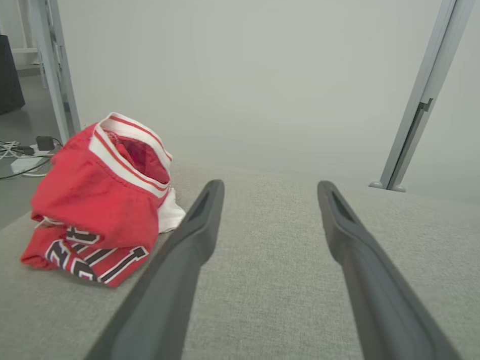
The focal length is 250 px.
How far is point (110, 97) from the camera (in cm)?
73.4
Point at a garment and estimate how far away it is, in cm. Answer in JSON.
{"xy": [105, 206], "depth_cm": 19.7}
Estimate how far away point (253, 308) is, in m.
0.21
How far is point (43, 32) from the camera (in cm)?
72.0
